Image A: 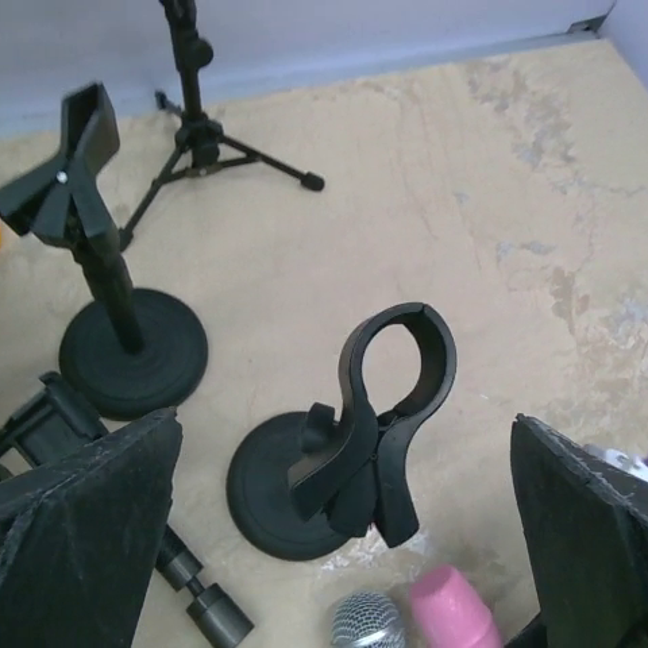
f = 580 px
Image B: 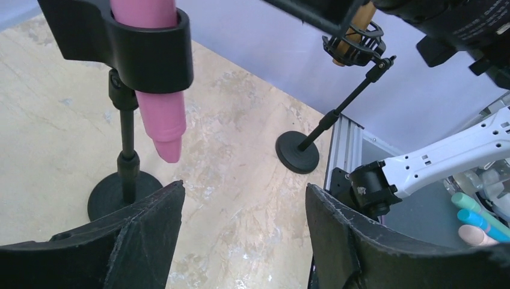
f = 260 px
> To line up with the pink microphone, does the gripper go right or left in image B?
left
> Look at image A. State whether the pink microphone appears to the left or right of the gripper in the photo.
right
